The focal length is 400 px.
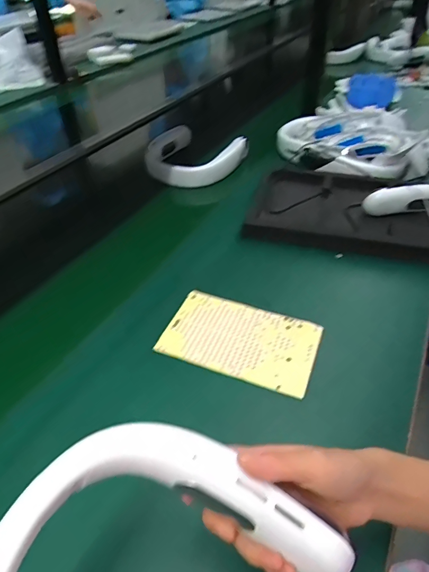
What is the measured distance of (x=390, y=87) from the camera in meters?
1.032

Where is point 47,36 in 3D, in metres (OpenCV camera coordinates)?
(-0.536, -0.802, 1.291)

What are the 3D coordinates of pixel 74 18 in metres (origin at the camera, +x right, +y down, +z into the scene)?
(-0.630, -1.201, 1.804)

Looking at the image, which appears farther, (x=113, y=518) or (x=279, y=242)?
(x=279, y=242)

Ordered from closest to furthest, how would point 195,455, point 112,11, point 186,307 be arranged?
point 195,455, point 186,307, point 112,11

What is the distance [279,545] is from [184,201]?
0.690 meters

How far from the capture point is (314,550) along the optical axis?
0.252m

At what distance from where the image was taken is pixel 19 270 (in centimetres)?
179.0

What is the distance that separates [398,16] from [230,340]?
2.094 metres

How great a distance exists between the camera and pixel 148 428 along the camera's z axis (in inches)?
9.77

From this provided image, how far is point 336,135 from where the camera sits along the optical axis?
883mm

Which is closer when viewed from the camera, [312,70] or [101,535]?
[101,535]

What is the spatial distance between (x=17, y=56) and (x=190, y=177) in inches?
41.69

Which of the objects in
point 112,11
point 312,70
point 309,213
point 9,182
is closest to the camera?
point 309,213

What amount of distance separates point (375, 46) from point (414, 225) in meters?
1.167

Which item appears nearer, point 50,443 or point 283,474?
point 283,474

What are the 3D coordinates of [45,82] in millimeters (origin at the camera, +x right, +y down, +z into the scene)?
(-579, -697, 1374)

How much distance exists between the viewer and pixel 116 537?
327mm

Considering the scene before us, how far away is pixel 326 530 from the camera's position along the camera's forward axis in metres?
0.254

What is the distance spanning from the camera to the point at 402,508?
0.303m

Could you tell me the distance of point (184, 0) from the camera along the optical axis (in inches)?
95.66

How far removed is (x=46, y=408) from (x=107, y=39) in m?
1.865

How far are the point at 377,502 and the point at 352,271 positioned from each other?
0.417 meters
